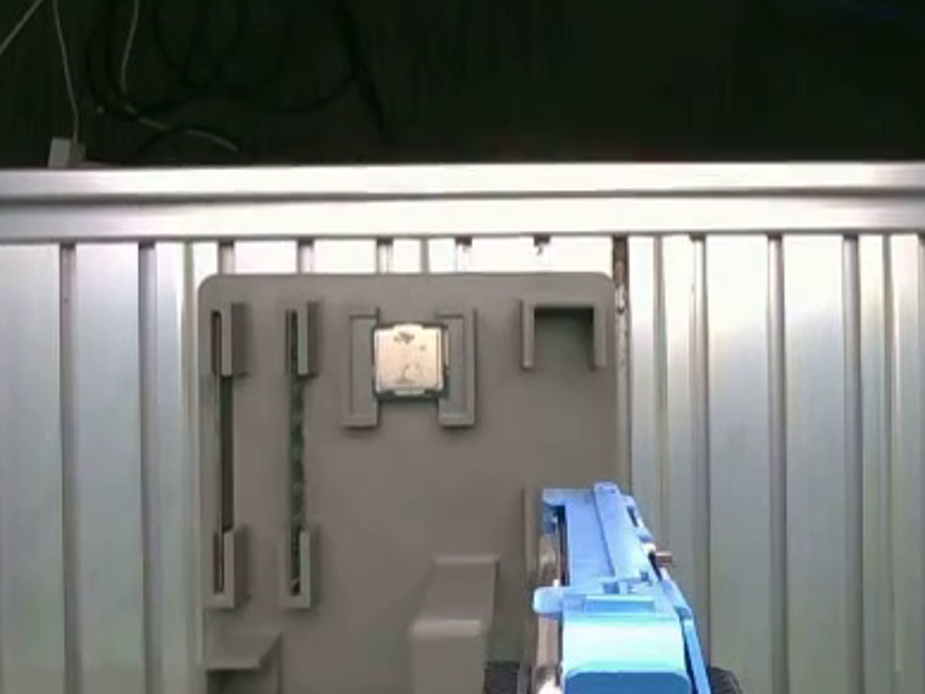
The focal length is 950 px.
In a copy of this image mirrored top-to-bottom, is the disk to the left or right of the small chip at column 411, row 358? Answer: right
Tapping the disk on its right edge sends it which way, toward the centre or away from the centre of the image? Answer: toward the centre
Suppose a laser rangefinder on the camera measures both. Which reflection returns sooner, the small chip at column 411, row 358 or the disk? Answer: the disk
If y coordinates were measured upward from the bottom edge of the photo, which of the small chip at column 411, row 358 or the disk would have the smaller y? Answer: the disk
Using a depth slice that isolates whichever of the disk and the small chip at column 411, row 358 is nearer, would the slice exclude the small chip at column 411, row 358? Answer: yes
